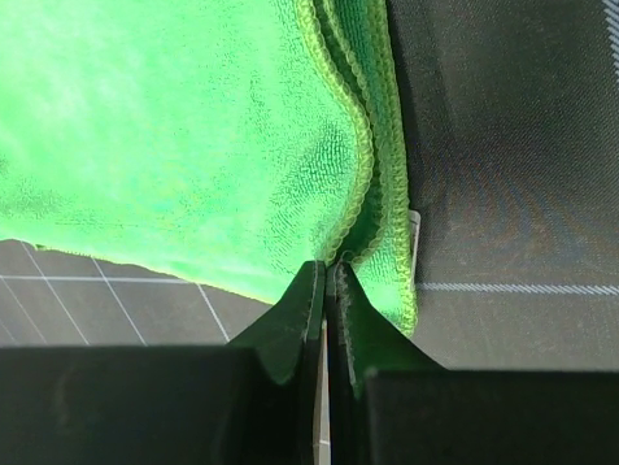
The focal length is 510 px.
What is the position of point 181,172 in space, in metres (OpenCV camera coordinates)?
(-0.052, -0.025, 0.208)

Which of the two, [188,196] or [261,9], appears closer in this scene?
[261,9]

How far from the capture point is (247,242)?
0.194 metres

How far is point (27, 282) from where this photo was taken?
452 millimetres

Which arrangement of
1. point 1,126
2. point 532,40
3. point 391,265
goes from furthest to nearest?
1. point 1,126
2. point 391,265
3. point 532,40

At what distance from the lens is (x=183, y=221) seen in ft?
0.713

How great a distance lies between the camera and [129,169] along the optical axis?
9.04 inches

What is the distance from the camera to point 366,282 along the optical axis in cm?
17.1

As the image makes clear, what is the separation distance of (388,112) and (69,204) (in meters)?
0.193

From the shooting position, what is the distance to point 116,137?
0.733ft

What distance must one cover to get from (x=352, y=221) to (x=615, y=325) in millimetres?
84

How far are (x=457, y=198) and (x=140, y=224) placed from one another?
14.8 centimetres

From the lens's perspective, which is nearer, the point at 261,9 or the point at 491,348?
the point at 261,9

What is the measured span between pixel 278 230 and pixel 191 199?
0.051m

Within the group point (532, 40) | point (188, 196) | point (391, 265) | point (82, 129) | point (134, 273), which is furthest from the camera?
point (134, 273)

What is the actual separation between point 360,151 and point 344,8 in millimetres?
39

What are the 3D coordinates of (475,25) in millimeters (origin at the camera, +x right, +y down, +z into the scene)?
(43, -53, 126)

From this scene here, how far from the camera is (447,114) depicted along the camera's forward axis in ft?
0.470

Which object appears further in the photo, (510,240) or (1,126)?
(1,126)

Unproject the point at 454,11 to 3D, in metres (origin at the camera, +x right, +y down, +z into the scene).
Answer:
(0.038, -0.057, 0.127)

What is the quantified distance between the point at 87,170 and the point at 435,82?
0.595 ft

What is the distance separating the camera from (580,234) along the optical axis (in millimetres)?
138

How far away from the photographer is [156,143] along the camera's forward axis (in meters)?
0.209
